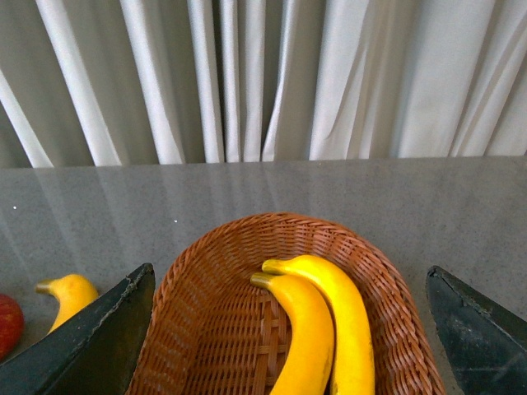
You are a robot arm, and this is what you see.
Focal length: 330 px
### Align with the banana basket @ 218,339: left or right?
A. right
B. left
B. left

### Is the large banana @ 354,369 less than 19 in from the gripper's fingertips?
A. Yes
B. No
A. Yes

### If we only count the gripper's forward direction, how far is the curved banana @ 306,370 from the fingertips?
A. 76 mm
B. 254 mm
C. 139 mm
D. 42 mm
A. 76 mm

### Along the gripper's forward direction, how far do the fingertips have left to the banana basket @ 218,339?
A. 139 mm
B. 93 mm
A. 139 mm

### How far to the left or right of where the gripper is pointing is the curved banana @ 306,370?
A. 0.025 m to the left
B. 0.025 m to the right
B. 0.025 m to the right

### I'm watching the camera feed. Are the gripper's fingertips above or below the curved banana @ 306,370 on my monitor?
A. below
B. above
B. above

